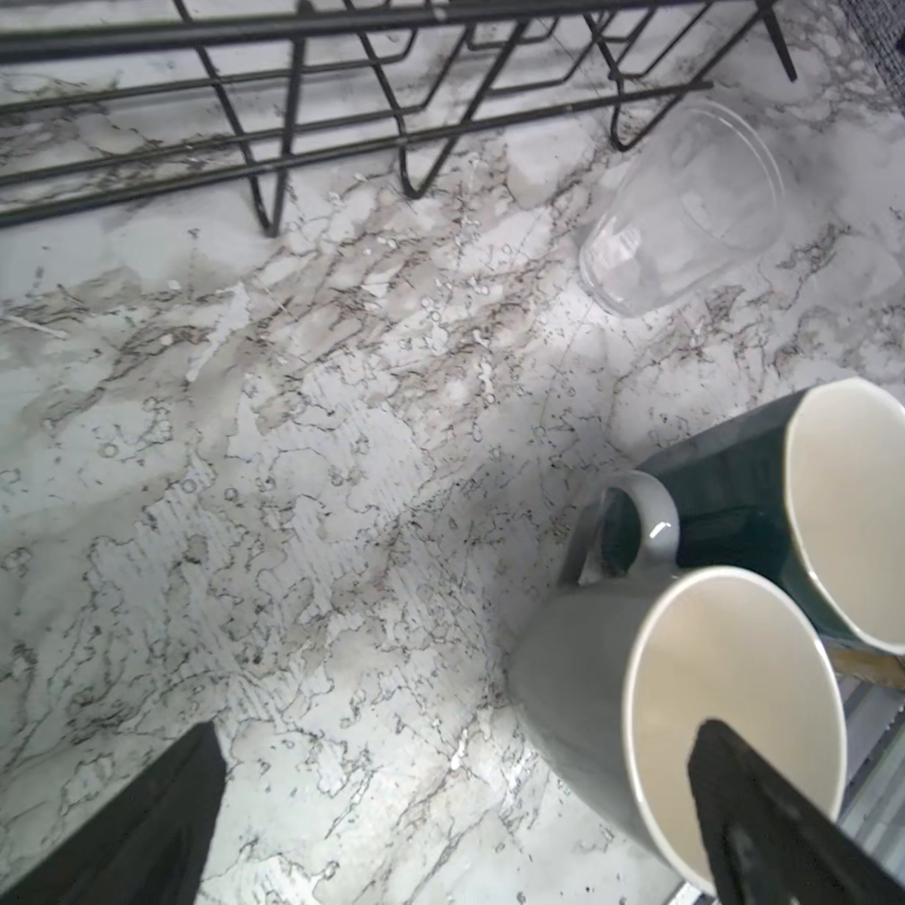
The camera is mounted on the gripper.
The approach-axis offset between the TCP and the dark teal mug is 88 millimeters.
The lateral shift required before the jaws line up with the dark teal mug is 154 millimeters to the right.
